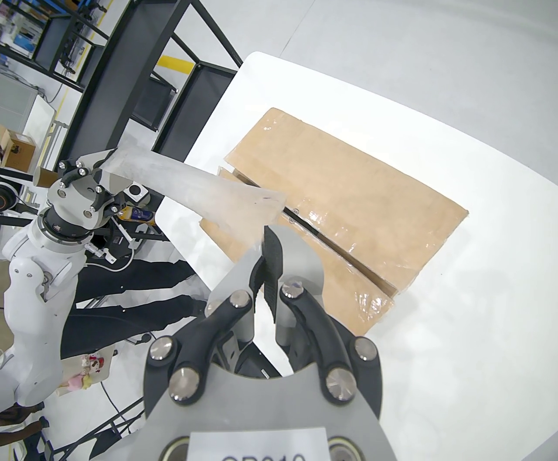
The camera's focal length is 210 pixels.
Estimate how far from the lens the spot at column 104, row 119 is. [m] About 0.628 m from the camera.
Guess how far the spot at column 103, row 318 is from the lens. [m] That's 0.695 m.
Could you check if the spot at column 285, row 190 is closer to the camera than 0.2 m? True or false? False.
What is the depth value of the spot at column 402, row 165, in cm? Looks like 39.1 cm.
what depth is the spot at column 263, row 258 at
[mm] Depth: 108 mm.
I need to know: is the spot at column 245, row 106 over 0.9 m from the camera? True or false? False.
